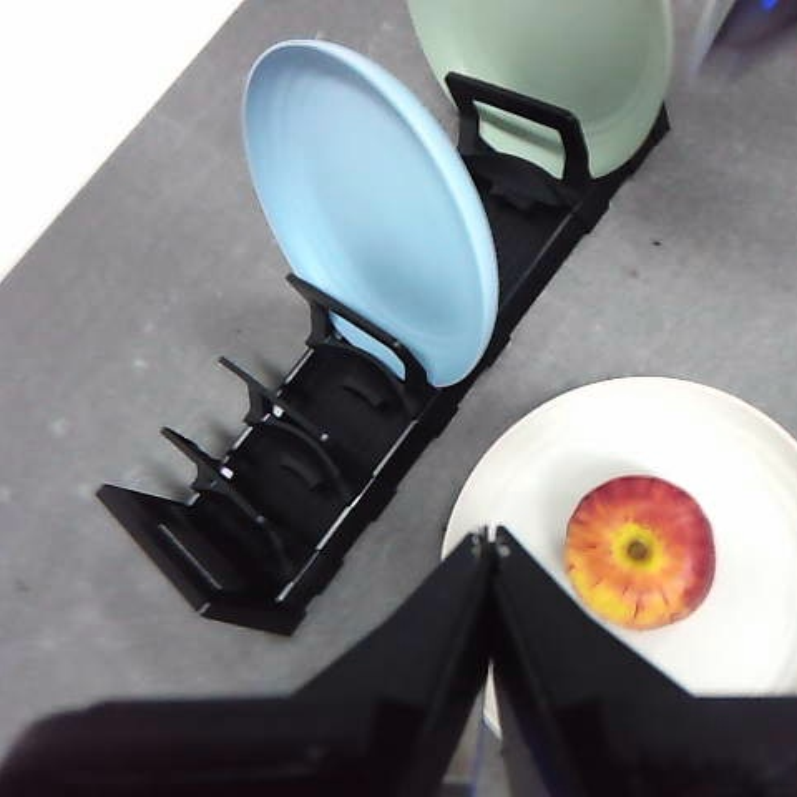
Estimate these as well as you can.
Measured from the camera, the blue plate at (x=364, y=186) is 44.0 centimeters away.
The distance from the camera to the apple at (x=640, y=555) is 33.1 centimeters.
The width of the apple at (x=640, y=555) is 6.5 centimeters.
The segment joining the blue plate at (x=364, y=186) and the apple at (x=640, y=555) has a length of 26.1 centimeters.
